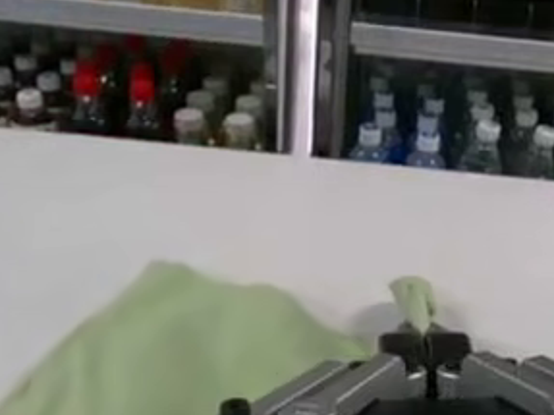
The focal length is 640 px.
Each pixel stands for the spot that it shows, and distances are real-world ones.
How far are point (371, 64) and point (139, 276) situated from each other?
0.88 meters

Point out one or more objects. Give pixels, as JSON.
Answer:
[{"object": "shirt", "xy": [412, 304]}]

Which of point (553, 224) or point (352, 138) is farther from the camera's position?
point (352, 138)

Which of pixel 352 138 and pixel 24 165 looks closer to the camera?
pixel 24 165

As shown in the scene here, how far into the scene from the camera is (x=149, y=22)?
85.5 cm

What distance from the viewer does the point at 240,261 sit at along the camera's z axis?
0.859 feet

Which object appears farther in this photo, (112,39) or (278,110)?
(112,39)

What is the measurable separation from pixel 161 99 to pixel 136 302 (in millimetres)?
751

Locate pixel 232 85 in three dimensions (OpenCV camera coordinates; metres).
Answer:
(-0.066, -0.194, 1.058)

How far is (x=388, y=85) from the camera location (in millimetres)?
1065

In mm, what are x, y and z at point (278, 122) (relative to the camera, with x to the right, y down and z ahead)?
(5, -102, 785)

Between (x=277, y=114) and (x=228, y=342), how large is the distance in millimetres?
588

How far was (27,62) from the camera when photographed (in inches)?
42.36

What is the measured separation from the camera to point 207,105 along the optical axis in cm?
98.1

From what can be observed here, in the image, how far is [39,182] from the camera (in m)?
0.32

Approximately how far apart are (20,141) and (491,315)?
0.812ft

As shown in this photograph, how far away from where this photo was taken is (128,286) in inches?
9.83

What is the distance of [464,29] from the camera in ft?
2.59
